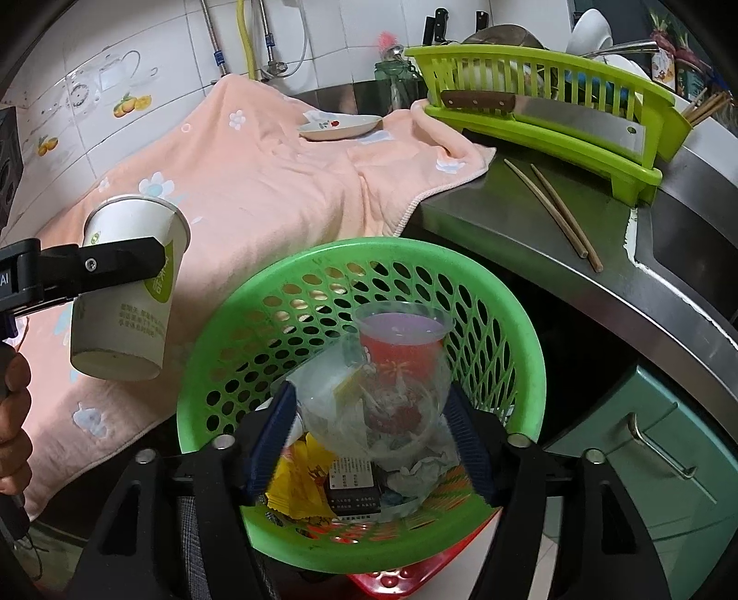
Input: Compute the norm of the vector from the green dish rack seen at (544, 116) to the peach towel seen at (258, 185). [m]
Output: 0.396
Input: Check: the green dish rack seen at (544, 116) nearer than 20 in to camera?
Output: yes
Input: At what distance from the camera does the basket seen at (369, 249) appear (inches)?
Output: 10.7
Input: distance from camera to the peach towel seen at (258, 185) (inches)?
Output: 13.4
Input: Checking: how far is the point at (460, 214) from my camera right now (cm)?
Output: 23.3
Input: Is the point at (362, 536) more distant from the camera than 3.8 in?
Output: yes
